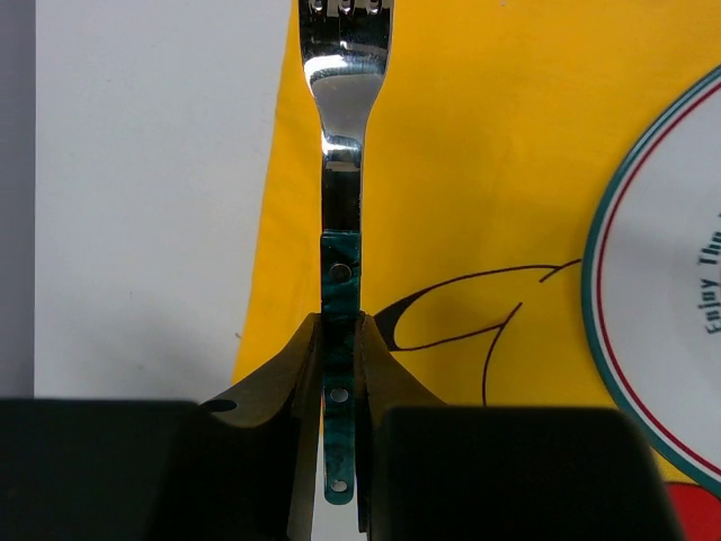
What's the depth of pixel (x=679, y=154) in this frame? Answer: 0.175 meters.
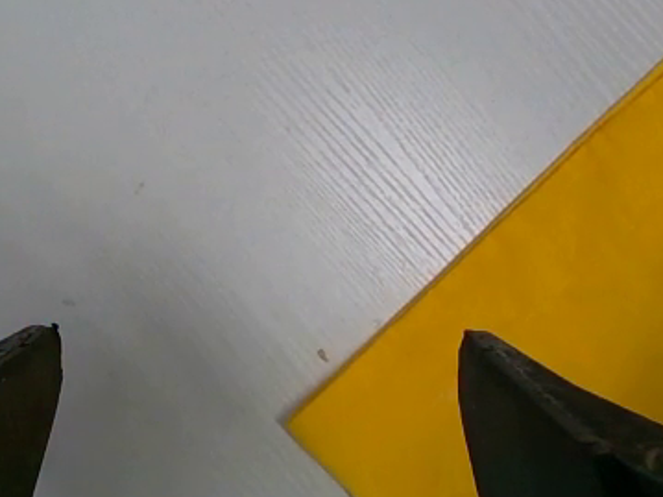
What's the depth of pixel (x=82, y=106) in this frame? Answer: 0.332 meters.
